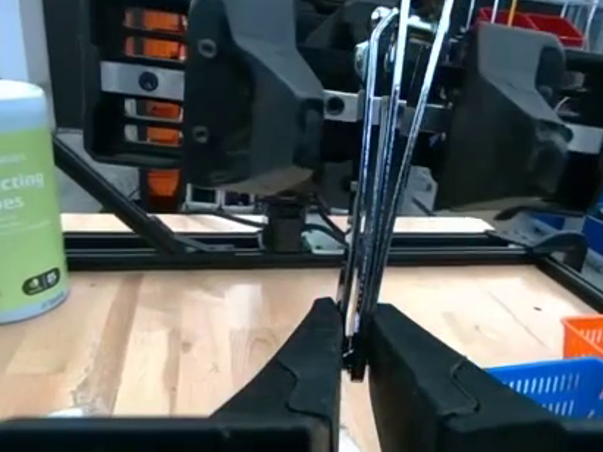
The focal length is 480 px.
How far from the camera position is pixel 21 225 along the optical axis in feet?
1.391

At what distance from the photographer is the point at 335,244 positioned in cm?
63.2

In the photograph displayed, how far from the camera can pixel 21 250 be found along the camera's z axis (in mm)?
431

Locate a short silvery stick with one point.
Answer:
[377,148]

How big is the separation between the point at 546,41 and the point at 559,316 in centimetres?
49.2

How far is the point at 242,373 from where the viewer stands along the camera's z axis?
0.413 meters

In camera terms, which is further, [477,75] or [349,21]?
[349,21]

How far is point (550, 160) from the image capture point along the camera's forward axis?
0.094 meters

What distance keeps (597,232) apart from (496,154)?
328.2 cm

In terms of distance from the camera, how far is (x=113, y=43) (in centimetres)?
15.8

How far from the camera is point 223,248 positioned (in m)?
0.591

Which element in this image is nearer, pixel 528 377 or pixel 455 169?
pixel 455 169

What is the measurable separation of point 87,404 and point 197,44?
324 mm

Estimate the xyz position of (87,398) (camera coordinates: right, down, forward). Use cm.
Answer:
(-16.9, 13.6, 36.9)

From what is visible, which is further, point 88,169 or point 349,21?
point 88,169

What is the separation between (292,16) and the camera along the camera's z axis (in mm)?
137

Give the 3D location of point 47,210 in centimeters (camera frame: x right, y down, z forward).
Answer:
(-23.9, -1.4, 44.5)

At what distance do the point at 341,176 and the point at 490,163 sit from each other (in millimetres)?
68
